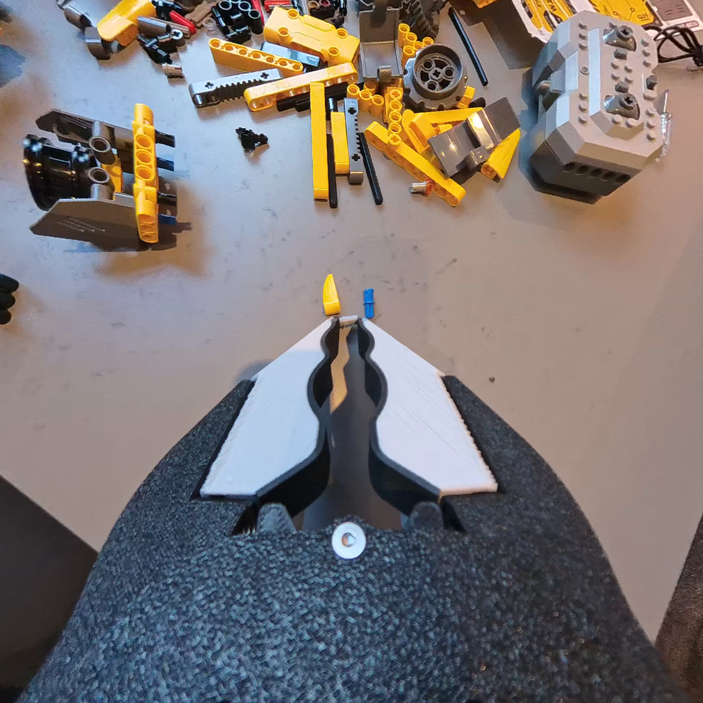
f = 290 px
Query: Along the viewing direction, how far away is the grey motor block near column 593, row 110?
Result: 159 mm
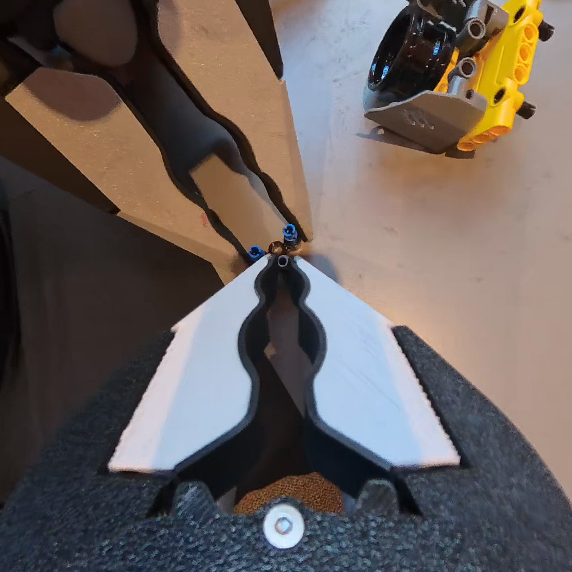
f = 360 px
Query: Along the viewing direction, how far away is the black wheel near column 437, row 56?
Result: 139 mm
